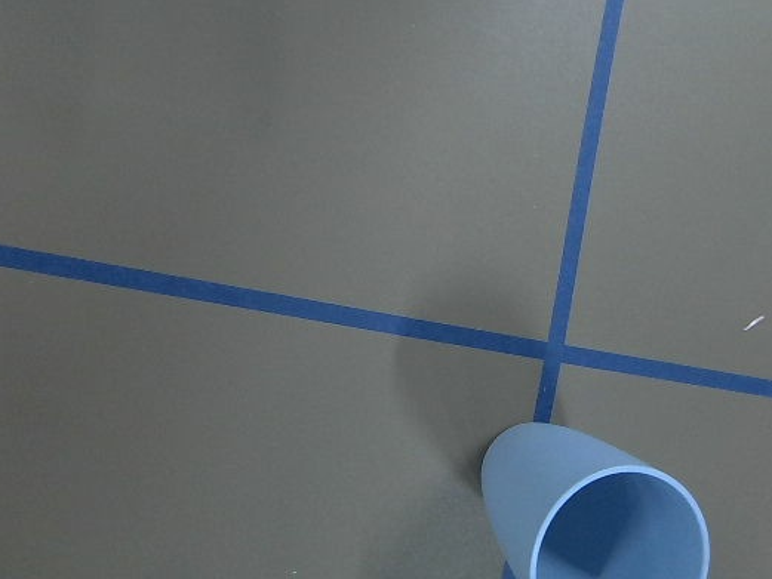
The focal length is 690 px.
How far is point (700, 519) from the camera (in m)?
0.280
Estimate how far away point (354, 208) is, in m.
0.353
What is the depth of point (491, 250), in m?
0.368
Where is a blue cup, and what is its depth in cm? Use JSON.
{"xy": [606, 516], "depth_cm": 33.4}
